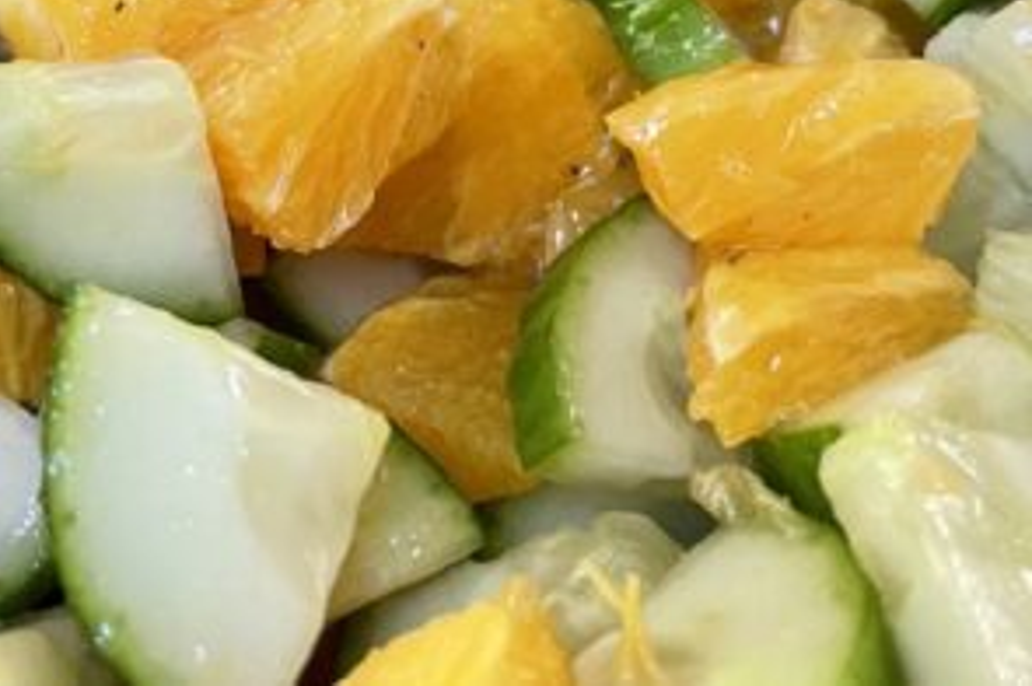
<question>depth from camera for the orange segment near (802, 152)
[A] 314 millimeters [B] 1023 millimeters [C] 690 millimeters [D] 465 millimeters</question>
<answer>A</answer>
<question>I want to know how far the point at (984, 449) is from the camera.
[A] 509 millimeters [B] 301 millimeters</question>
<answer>B</answer>
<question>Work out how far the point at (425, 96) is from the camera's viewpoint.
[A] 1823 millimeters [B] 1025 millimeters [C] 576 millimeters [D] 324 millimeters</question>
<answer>D</answer>
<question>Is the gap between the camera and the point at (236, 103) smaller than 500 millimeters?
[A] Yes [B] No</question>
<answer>A</answer>
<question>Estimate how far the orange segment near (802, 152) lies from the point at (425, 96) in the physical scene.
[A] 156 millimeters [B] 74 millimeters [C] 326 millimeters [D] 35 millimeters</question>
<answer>D</answer>
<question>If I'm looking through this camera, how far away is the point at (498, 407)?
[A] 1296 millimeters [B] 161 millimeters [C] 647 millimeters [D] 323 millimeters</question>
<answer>D</answer>
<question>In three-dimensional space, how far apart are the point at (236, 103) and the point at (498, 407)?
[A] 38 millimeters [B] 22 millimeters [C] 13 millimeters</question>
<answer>A</answer>
